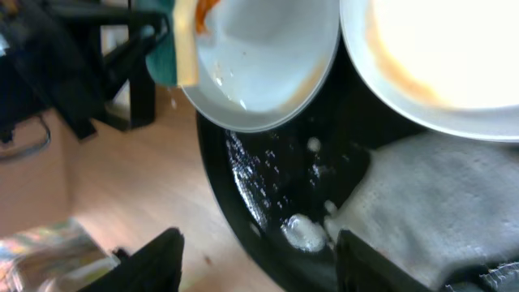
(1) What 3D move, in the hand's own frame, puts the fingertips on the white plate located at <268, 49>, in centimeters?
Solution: 0.9 centimeters to the right, 5.0 centimeters up and 19.8 centimeters forward in the gripper frame.
